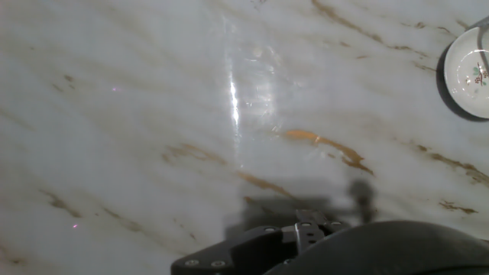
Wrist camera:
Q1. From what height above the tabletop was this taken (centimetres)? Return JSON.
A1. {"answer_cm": 39.9}

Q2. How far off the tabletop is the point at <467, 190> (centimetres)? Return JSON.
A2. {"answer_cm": 0.0}

